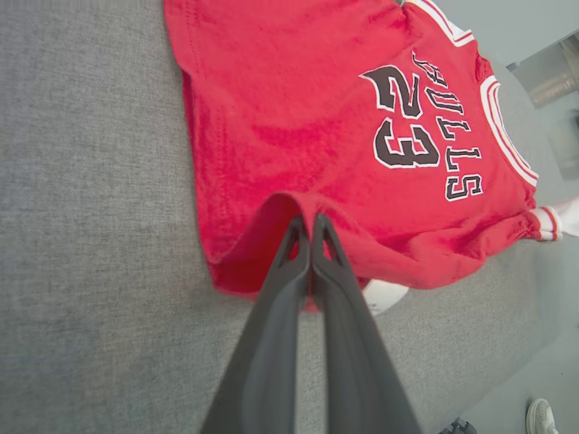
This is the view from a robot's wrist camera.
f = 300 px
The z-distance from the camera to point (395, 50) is 253 millimeters.
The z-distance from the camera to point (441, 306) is 222 millimeters.
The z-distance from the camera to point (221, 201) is 147 millimeters.
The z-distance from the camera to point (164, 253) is 133 millimeters.
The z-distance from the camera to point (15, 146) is 111 millimeters.
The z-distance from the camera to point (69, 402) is 109 millimeters.
